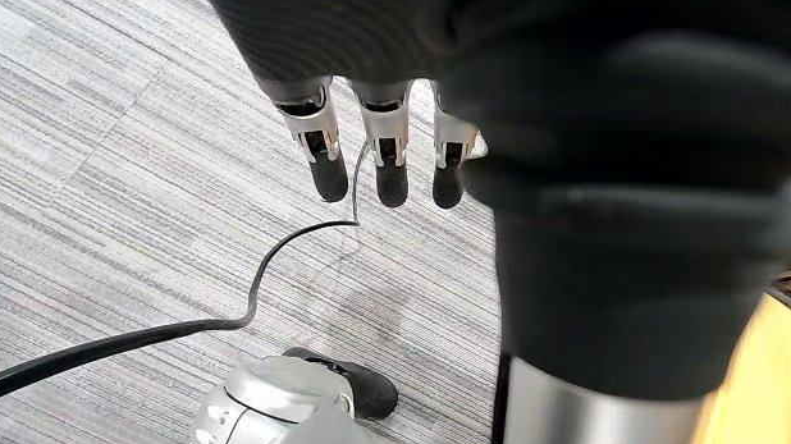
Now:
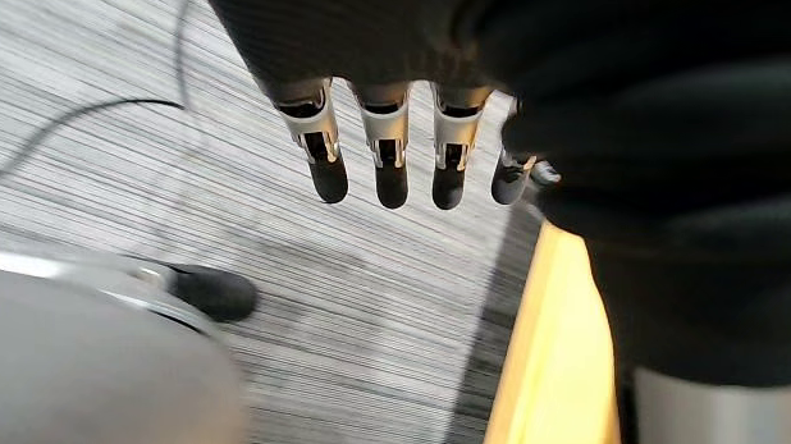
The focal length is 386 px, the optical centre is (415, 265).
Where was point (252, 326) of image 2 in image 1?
[389, 427]
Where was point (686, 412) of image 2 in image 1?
on the gripper
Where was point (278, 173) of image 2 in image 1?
[428, 286]
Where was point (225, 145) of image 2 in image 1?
[389, 260]
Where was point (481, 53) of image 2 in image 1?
on the gripper
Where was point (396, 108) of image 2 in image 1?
on the gripper
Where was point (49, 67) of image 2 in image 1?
[273, 194]
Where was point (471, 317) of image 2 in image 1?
out of view
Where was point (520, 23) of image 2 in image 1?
on the gripper
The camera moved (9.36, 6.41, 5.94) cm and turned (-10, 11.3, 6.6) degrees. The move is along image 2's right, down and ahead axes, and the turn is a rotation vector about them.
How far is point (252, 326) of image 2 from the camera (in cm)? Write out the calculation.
Same point in image 1: (389, 427)
Lens distortion: small
Without the rotation = (389, 427) rotated by (10, -11.3, -6.6) degrees = (329, 362)
Shift in x = 329 − 252 = 77 px
Pixels from centre = 329 − 415 = -86 px
Depth = (focal length × move right − pixels from centre × move ahead) ÷ shift = (386 × 9.36 − (-86) × 5.94) ÷ 77 = (3612.96 − (-510.84)) ÷ 77 = 4123.8 ÷ 77 = 53.6 cm
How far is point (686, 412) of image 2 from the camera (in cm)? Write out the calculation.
Same point in image 1: it moves with the camera, so can't triangulate
Estimated depth ≈ 5.3 cm
